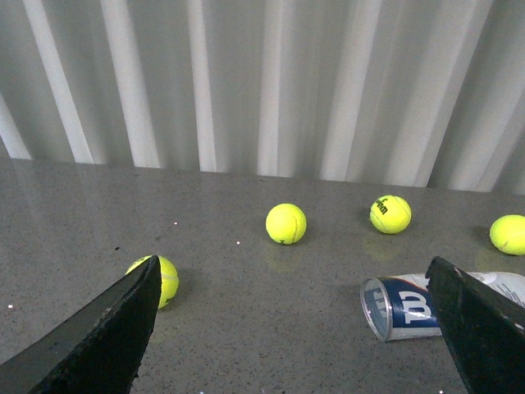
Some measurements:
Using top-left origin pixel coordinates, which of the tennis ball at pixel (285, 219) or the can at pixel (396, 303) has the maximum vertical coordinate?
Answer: the can
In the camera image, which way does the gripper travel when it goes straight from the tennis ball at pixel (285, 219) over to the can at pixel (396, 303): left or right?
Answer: right
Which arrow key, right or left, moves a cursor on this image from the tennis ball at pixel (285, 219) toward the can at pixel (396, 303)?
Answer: right
